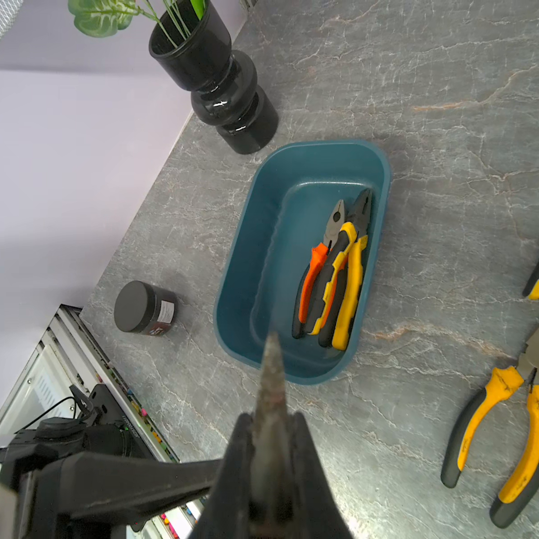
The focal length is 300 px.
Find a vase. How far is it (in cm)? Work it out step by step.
Position in the image: (210, 70)
Edge pixels: (191, 97), (246, 54)
Apparent span = sqrt((246 - 191)^2 + (97 - 54)^2) = 70 px
True span: about 9.2 cm
Depth = focal length * true span / apparent span = 300 * 9.2 / 70 = 39.4 cm
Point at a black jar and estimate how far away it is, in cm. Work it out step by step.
Position in the image: (144, 307)
Edge pixels: (115, 304), (175, 311)
Apparent span = sqrt((175 - 115)^2 + (311 - 304)^2) = 60 px
True span: about 8.5 cm
Depth = focal length * true span / apparent span = 300 * 8.5 / 60 = 42.5 cm
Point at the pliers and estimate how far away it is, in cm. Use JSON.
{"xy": [534, 371], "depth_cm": 25.0}
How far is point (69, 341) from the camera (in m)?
0.563
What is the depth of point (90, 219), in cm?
59.0
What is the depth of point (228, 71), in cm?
38.2
